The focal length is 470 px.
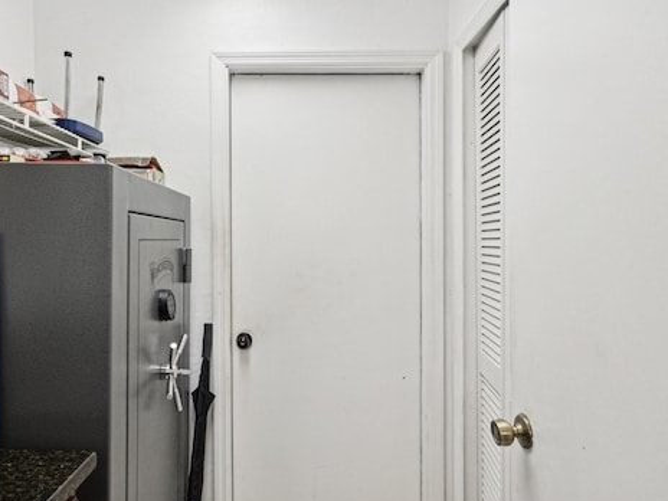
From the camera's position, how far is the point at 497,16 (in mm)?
1474

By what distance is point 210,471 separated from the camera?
5.96 ft

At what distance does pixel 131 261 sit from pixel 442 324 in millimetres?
1252

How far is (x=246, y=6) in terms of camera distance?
70.8 inches

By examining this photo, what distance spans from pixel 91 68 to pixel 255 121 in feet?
2.20

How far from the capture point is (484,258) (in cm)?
166

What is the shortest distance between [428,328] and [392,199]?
1.73 ft

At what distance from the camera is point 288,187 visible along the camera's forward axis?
6.17ft

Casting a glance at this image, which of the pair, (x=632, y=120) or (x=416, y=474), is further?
(x=416, y=474)

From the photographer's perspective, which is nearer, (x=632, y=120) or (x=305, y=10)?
(x=632, y=120)

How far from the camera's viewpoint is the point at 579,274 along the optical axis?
2.44 feet

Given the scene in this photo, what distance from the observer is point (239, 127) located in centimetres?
186

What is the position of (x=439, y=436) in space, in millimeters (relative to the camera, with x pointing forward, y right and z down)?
(1902, 404, 723)

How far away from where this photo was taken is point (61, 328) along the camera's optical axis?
2.97ft

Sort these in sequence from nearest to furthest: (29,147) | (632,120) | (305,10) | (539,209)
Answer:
(632,120), (539,209), (29,147), (305,10)

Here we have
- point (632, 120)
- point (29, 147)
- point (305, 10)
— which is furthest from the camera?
point (305, 10)

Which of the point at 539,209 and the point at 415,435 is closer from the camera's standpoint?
the point at 539,209

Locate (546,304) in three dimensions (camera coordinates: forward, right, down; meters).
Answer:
(0.84, 0.36, 0.09)

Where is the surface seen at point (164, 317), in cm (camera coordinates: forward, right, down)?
(124, -46, 18)

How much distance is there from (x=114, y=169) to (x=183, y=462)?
1149 mm

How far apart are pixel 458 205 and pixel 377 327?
568 millimetres

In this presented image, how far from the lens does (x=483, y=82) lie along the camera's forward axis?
1654 millimetres

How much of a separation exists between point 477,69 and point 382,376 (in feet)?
3.94
